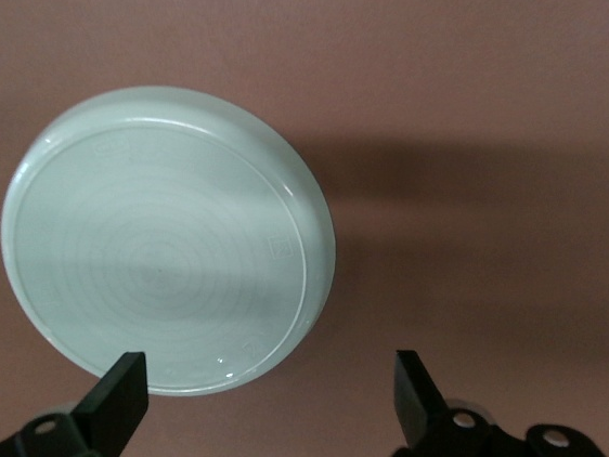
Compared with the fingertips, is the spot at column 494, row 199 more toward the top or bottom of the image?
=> top
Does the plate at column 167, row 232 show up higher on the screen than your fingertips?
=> yes
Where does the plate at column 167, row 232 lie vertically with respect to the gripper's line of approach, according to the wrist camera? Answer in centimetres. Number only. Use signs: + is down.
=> -4.4
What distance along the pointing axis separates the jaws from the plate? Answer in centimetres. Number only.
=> 4.2
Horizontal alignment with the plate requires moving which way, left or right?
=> left
